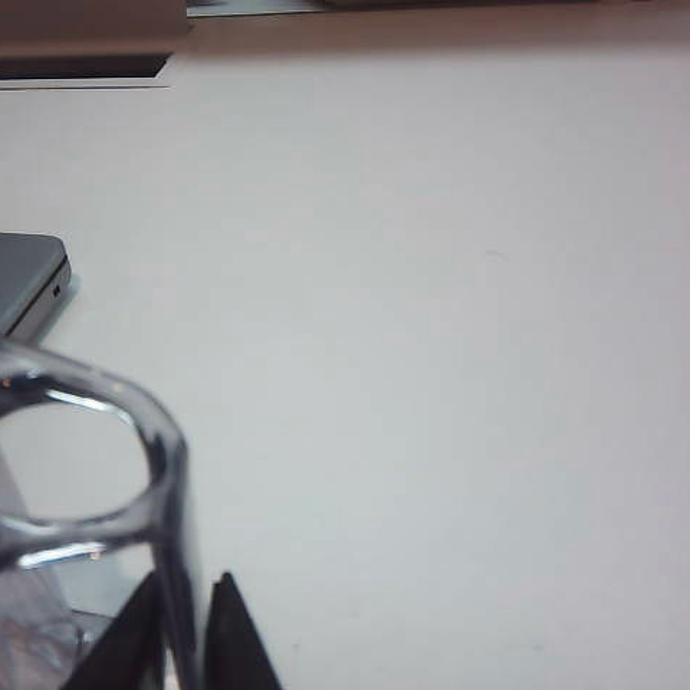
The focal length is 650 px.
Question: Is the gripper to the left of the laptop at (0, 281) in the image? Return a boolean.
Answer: False

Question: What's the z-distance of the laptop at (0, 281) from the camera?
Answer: Estimated at 24 centimeters.

